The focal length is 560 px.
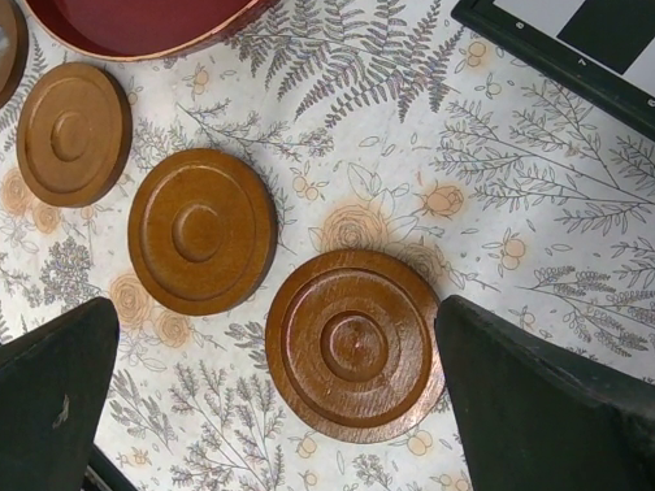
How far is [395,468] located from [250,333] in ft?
0.386

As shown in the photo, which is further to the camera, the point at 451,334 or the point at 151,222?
the point at 151,222

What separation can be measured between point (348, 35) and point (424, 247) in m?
0.135

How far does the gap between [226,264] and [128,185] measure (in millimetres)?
106

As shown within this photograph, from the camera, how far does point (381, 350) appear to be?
0.319m

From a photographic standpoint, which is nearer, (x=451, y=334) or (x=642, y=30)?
(x=451, y=334)

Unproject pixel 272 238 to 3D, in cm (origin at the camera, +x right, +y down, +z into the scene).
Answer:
(-3.5, -0.4, 34.5)

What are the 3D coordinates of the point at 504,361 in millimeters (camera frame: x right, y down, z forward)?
(33, 22, 108)

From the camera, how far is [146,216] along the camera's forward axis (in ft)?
1.235

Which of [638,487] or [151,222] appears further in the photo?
[151,222]

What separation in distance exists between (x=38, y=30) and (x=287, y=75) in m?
0.235

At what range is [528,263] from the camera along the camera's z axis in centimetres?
30.0

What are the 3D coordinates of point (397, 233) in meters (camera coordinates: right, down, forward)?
(0.039, -0.007, 0.325)

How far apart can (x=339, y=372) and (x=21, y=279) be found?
279 mm

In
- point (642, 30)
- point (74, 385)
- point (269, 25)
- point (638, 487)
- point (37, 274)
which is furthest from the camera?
point (37, 274)

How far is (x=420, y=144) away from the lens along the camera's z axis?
1.052ft

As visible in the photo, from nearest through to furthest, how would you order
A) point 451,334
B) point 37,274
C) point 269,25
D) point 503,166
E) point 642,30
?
1. point 451,334
2. point 642,30
3. point 503,166
4. point 269,25
5. point 37,274

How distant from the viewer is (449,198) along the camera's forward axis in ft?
1.032

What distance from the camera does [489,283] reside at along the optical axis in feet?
1.006

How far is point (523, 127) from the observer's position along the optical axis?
302 mm

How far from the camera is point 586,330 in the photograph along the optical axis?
0.289m

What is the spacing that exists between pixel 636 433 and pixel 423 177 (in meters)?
0.258

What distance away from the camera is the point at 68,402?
0.110 meters
